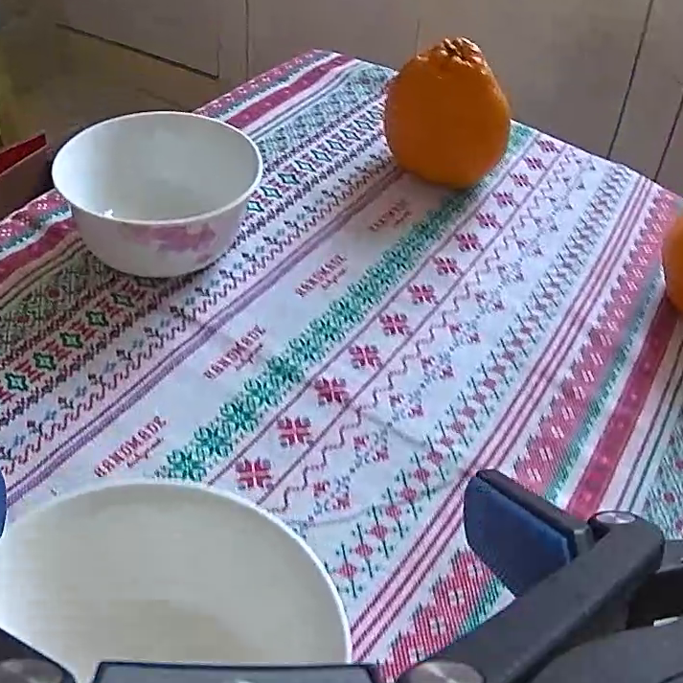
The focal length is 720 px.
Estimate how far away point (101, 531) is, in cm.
20.7
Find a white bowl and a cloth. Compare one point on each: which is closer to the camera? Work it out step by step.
White bowl: at (157, 187), depth ≈ 39.7 cm
Cloth: at (386, 338), depth ≈ 34.3 cm
Depths: 34.3 < 39.7
Closer: cloth
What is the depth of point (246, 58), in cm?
138.1
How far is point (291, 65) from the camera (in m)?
0.546
